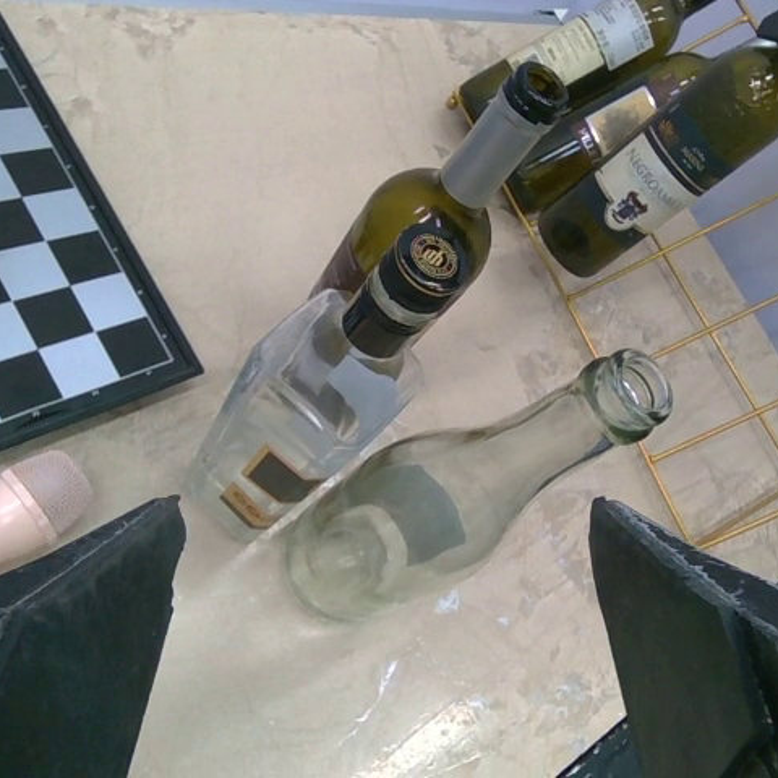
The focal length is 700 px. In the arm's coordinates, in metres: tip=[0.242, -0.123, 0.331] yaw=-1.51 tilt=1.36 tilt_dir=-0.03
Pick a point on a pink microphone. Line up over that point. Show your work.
Pink microphone: at (26, 506)
Where the gripper would land: (166, 675)
Error right in the image ≈ -0.090 m
Error up in the image ≈ 0.073 m
Image right, in the arm's axes = (cos(yaw), sin(yaw)) = (cos(-1.51), sin(-1.51)) = (0.061, -0.998)
Image up, in the arm's axes = (-sin(yaw), cos(yaw)) = (0.998, 0.061)
Move = error right × image right + error up × image up = -0.090 × (0.061, -0.998) + 0.073 × (0.998, 0.061) = (0.067, 0.094) m
Goal = tip + move = (0.242, -0.123) + (0.067, 0.094) = (0.309, -0.029) m
Distance to move = √(0.067² + 0.094²) = 0.115 m
Lined up to begin with (within 0.02 m)? 0.115 ≥ 0.02, so no
